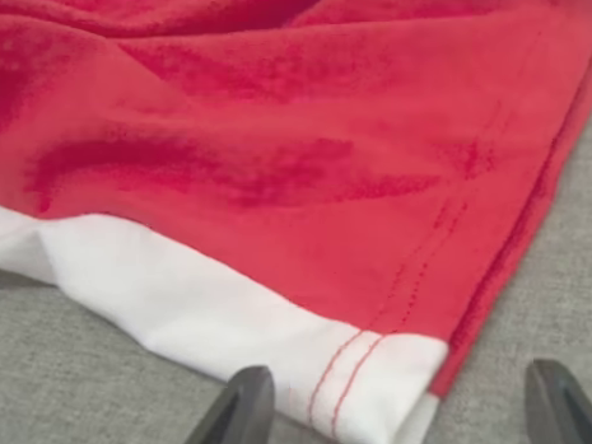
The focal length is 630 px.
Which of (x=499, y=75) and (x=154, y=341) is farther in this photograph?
(x=499, y=75)

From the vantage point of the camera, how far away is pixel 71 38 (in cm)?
17.6

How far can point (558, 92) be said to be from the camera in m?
0.16

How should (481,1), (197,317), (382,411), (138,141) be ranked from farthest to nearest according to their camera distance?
(481,1) → (138,141) → (197,317) → (382,411)

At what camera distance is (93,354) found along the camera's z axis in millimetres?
142

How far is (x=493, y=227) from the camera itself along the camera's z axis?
0.13 m

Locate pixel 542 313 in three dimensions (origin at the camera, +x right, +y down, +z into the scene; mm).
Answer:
(48, 17, 116)

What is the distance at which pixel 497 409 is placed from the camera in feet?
0.34

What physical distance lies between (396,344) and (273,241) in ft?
0.14

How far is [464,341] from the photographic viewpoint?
0.11 metres

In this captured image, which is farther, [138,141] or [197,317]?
[138,141]

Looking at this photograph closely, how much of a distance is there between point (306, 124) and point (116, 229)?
0.165ft

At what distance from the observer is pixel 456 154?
14.8cm

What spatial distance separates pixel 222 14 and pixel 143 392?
115 mm

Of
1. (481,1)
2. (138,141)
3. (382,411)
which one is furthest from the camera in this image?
(481,1)

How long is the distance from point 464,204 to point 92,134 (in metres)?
0.09

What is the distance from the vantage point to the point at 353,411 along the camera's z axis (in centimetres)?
10.4

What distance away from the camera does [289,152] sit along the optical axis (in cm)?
15.1

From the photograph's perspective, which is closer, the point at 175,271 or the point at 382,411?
the point at 382,411

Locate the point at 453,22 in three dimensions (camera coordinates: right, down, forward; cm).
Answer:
(4.4, -5.5, 17.9)

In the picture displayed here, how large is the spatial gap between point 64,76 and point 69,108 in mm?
11

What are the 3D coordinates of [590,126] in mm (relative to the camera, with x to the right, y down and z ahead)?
(73, -24, 153)

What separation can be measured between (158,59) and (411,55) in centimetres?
6.7
